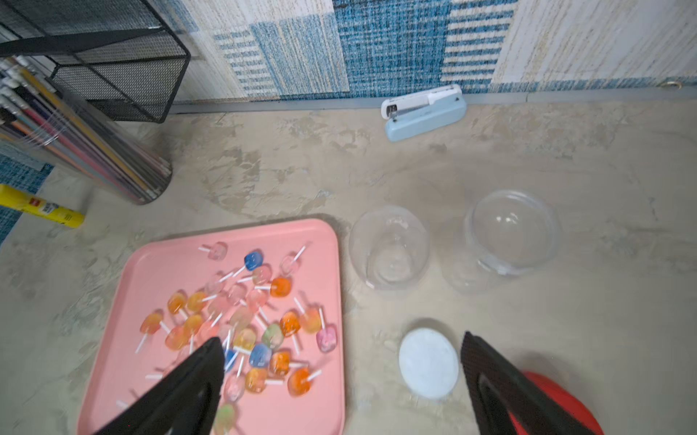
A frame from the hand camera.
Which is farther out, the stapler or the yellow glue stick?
The yellow glue stick
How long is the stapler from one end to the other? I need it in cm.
10.3 cm
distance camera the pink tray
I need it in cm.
33.7 cm
